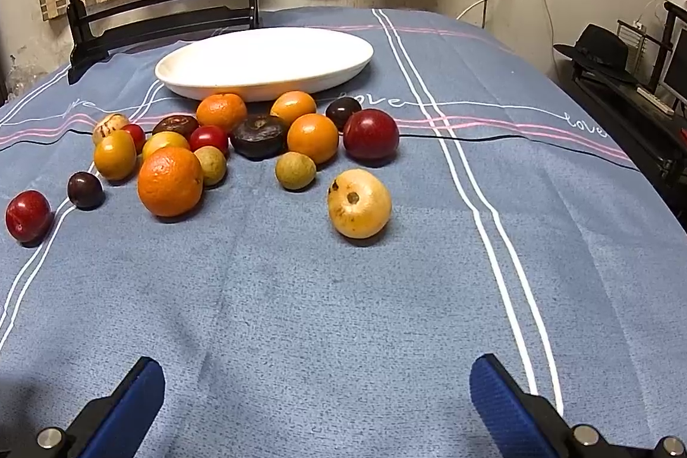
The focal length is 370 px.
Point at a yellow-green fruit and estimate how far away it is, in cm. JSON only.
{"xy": [296, 168], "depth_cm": 23.3}
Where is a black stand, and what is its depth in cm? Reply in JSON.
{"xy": [91, 47], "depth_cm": 51.7}
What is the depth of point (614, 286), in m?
0.174
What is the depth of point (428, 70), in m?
0.388
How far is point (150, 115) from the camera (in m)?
0.342
